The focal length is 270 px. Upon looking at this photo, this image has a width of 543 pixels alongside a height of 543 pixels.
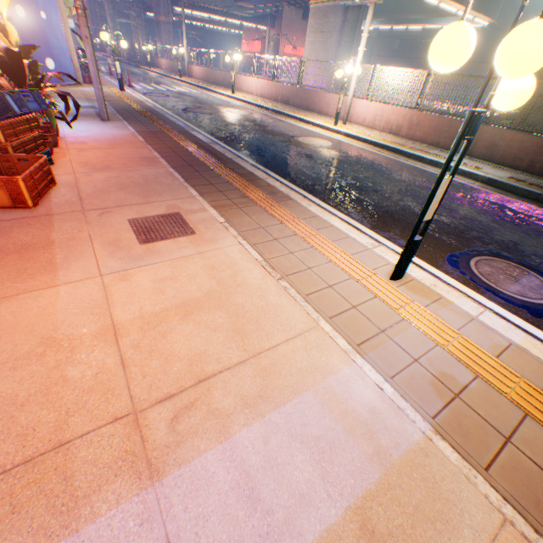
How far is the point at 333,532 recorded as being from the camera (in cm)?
133

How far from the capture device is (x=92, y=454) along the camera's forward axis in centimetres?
147

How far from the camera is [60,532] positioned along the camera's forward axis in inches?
48.3

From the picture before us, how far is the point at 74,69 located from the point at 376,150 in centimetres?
1429

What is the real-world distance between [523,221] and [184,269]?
684cm

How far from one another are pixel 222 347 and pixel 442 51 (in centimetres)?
262

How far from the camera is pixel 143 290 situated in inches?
99.1

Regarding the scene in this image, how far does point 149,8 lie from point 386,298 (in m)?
61.4

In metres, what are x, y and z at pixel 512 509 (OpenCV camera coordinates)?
(1.31, 1.30, 1.48)

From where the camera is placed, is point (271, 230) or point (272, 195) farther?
point (272, 195)

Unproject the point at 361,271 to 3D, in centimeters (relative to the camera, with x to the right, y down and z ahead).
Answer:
(104, 0, 314)

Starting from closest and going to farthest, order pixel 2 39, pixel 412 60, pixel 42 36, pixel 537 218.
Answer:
pixel 2 39
pixel 537 218
pixel 42 36
pixel 412 60

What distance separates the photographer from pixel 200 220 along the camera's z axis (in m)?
3.73

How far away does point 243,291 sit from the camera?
2660mm

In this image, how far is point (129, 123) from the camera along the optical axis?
7984mm

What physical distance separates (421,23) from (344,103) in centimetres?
3337

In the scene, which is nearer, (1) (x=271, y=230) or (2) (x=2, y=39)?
(1) (x=271, y=230)

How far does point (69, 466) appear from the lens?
1.42m

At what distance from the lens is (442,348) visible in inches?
92.7

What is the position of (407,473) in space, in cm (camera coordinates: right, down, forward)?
(79, 116, 157)

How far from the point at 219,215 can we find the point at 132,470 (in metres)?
3.10

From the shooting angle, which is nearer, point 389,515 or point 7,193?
point 389,515

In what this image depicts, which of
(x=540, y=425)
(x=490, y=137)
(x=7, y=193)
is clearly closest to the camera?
(x=540, y=425)
